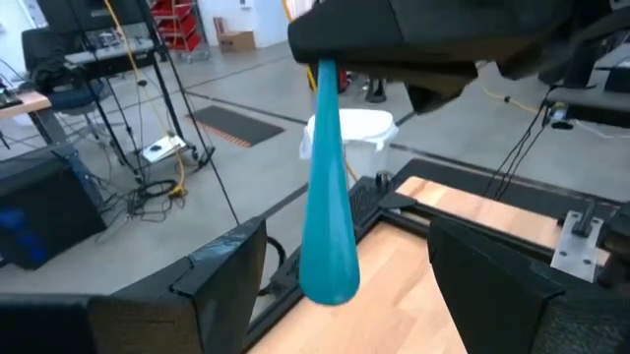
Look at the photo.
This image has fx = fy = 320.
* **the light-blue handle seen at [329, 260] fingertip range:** 1.3 cm.
